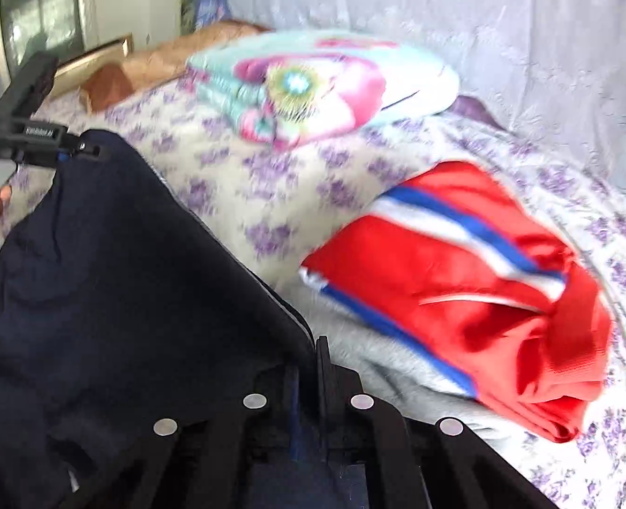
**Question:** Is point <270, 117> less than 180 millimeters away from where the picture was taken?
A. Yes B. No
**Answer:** B.

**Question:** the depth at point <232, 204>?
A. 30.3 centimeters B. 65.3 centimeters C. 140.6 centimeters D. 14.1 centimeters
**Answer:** A.

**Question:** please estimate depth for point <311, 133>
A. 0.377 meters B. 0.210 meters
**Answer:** A.

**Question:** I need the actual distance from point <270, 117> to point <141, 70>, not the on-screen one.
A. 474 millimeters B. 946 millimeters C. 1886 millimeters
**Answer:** A.

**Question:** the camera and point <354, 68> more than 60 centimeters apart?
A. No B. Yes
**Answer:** A.

